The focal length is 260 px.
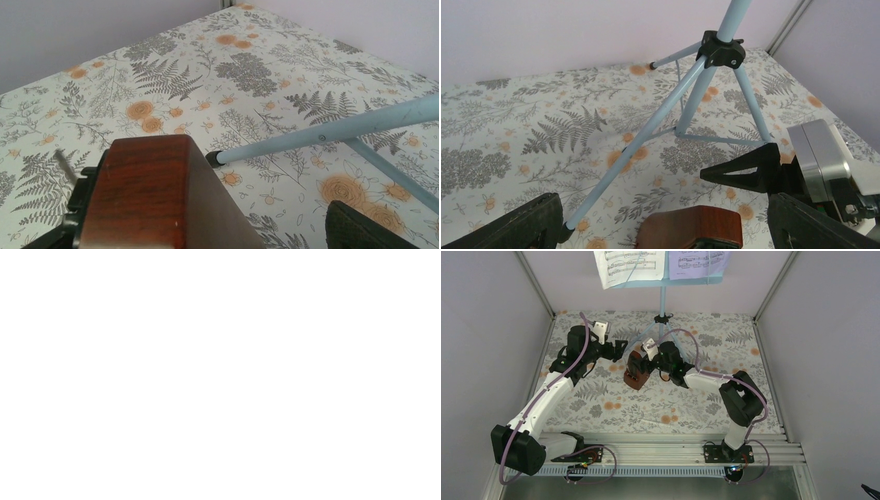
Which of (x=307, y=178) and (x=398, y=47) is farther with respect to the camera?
(x=398, y=47)

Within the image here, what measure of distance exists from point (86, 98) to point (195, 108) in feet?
0.609

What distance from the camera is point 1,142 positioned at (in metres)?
0.359

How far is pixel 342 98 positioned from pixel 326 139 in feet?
0.749

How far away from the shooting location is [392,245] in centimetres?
6.2

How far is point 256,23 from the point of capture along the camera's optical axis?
0.561 metres

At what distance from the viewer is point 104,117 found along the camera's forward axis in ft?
1.249

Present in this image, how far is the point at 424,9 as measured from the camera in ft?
1.182

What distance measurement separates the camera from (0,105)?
420mm

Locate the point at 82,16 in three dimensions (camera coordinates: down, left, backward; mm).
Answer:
(-212, 270, -502)

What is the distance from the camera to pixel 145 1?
0.559 m

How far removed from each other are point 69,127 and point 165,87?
155mm

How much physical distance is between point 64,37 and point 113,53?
99mm

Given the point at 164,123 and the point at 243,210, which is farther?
the point at 164,123

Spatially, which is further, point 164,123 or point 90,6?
point 90,6

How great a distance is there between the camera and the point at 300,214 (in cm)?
26.1

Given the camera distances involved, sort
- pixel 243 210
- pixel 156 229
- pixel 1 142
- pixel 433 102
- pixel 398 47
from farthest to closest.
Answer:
1. pixel 398 47
2. pixel 1 142
3. pixel 243 210
4. pixel 433 102
5. pixel 156 229

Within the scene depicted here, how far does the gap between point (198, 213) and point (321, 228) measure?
217 mm

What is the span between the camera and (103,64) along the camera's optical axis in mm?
489

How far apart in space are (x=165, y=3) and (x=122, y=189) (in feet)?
1.987

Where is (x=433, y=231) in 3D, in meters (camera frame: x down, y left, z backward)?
(0.100, -0.198, -0.241)

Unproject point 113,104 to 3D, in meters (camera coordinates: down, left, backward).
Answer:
(-0.031, 0.165, -0.402)

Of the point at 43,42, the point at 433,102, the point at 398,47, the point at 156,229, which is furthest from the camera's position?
the point at 43,42
